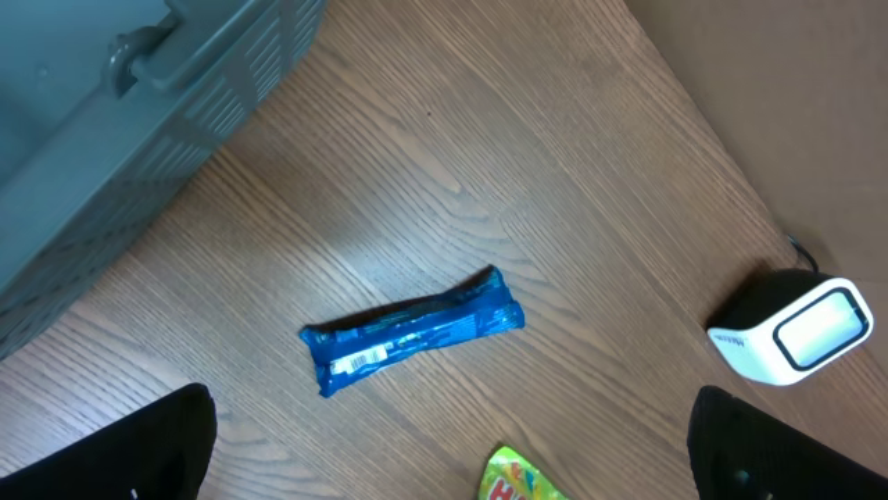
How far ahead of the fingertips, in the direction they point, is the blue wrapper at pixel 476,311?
26.7 centimeters more.
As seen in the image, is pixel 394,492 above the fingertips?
No.
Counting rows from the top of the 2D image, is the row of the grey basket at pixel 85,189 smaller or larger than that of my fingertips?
The row number is smaller for the grey basket at pixel 85,189.
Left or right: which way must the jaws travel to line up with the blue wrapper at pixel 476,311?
Going by the photo, right.
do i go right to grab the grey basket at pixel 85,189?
no
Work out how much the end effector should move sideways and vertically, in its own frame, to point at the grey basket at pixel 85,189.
Go 12.5 centimeters left and 2.3 centimeters up.
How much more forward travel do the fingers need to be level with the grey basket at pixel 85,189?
I'd say 7.8 centimeters.
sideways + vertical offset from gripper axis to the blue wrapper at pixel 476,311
Move 2.7 centimeters right and 15.3 centimeters down.
